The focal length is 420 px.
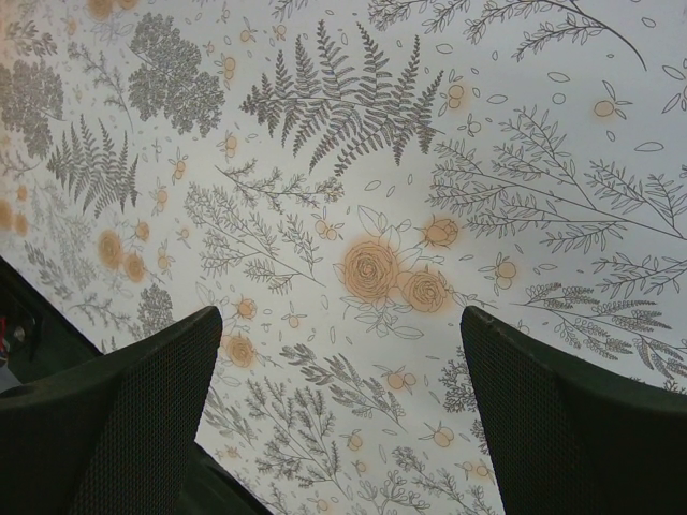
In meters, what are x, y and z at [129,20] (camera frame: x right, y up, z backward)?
(-0.193, 0.217, -0.375)

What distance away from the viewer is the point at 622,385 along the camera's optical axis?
0.261 ft

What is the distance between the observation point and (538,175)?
0.233 meters

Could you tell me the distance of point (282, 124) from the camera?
0.310 meters

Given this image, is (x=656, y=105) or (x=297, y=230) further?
(x=297, y=230)

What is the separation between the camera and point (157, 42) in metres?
0.362

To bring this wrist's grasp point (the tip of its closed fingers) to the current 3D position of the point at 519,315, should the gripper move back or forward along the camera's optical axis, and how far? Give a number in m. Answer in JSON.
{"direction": "forward", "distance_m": 0.097}

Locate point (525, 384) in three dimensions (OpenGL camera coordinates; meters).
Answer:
(0.042, -0.028, -0.096)

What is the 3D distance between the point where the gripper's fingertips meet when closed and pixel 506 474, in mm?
70

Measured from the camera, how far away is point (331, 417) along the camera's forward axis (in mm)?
319

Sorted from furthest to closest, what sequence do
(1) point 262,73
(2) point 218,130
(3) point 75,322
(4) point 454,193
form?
(3) point 75,322
(2) point 218,130
(1) point 262,73
(4) point 454,193

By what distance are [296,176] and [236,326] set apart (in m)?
0.137

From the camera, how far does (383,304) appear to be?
0.941 feet

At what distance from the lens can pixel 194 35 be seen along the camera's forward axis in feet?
1.118

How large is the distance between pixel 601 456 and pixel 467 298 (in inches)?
7.68

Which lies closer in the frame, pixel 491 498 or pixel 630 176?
pixel 630 176

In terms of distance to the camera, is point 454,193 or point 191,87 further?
point 191,87

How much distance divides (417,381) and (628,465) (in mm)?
226

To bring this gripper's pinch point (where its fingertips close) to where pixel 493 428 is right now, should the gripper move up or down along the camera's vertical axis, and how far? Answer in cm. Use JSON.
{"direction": "down", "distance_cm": 2.7}

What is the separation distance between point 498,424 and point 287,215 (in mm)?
234

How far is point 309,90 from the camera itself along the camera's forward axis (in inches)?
11.64

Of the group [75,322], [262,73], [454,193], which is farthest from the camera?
[75,322]

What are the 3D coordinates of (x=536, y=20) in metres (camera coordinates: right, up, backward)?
(0.104, 0.130, -0.225)

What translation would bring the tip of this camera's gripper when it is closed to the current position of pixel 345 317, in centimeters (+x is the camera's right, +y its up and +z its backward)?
(0.2, -2.0, -15.4)

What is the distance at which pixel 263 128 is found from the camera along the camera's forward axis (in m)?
0.318

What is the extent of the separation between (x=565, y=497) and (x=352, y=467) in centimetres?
26.1

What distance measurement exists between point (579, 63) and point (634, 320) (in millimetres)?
137
